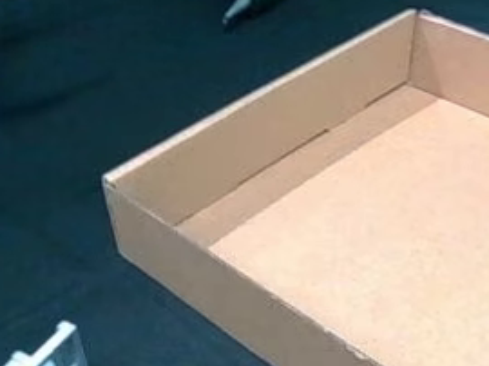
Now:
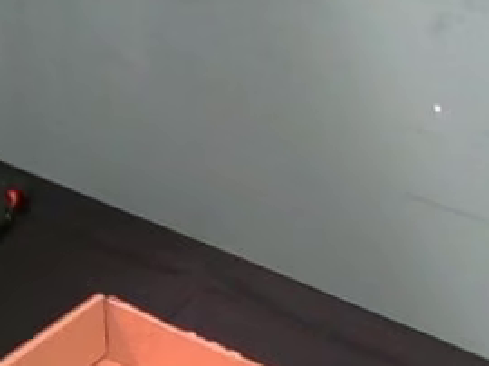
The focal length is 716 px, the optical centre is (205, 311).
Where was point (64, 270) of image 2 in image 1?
[356, 17]
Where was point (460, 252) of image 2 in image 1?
out of view
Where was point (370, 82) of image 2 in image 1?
out of view
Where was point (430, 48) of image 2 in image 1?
out of view
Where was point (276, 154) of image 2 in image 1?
out of view
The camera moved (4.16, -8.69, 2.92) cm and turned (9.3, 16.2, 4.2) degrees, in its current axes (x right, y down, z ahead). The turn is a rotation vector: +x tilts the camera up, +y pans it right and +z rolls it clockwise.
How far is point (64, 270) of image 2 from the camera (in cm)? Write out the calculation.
Same point in image 1: (356, 17)
Lens distortion: small
Corrected for the turn = (356, 17) rotated by (-9.3, -16.2, -4.2) degrees = (132, 147)
Shift in y = 147 - 270 = -123 px
Pixels from centre = 147 - 311 = -164 px
Depth = (focal length * move down - pixels from centre * move ahead) / shift = (716 * (-8.69) - (-164) * 2.92) / (-123) = (-6222.04 - (-478.88)) / (-123) = -5743.16 / (-123) = 46.7 cm
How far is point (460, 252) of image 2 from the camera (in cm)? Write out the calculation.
Same point in image 1: out of view, so can't triangulate
Depth by eye ~ 69.1 cm
